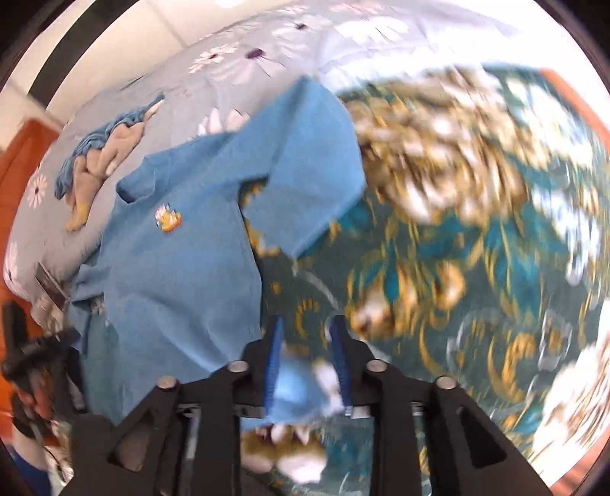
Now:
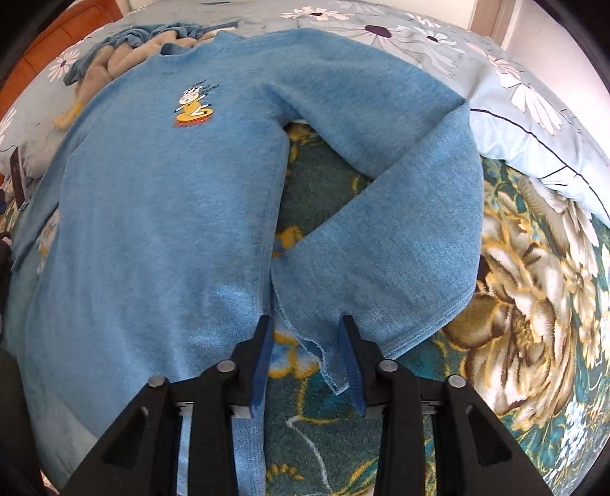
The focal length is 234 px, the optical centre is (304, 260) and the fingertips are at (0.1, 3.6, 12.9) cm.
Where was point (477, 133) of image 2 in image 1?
[334, 79]
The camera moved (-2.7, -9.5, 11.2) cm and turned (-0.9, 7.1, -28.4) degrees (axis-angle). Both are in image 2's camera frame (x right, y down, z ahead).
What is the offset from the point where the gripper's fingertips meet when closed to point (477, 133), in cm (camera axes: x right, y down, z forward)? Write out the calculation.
In image 1: (334, 79)
Lens distortion: too large to triangulate
Depth by eye ≈ 14.0 cm
Right of the camera ≈ 15.2 cm
Down from the camera ≈ -11.2 cm
From the fingertips = (right, down, depth) - fingertips = (15.2, -11.2, 14.0) - (0.1, 3.6, 12.9) = (15.1, -14.8, 1.1) cm
Would closing now pinch that exact spot? no
